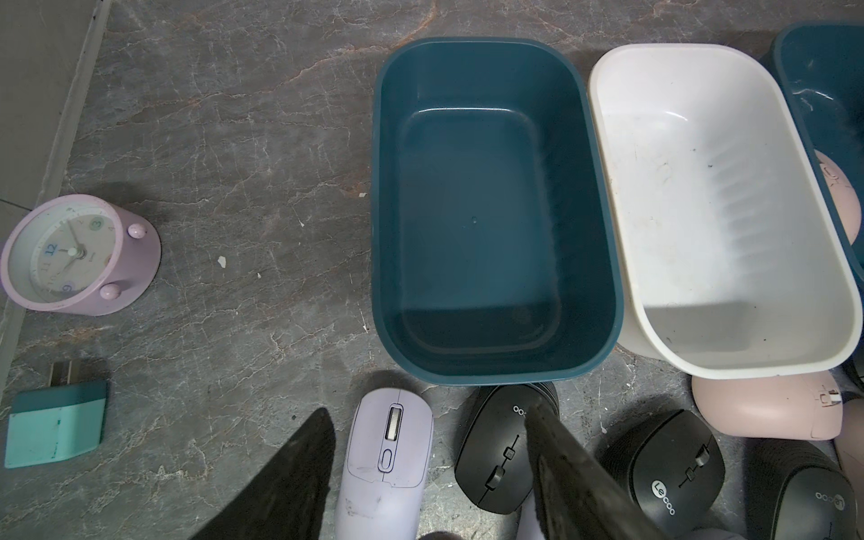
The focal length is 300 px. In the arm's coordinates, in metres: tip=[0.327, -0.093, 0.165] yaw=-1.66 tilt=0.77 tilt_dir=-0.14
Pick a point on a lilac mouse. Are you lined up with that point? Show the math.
Lilac mouse: at (388, 467)
Going straight down, the gripper lands at: (423, 386)
Offset right in the image ≈ -0.023 m
Offset up in the image ≈ -0.043 m
Image right, in the arm's axes = (cos(yaw), sin(yaw)) = (cos(-1.66), sin(-1.66)) = (-0.089, -0.996)
Image up, in the arm's axes = (-sin(yaw), cos(yaw)) = (0.996, -0.089)
Move = offset right × image right + offset up × image up = -0.023 × (-0.089, -0.996) + (-0.043) × (0.996, -0.089) = (-0.041, 0.027) m
Goal = tip + move = (0.327, -0.093) + (-0.041, 0.027) = (0.286, -0.066) m
Length of the move = √((-0.041)² + 0.027²) = 0.049 m
Lined up (within 0.02 m)? 0.049 ≥ 0.02, so no
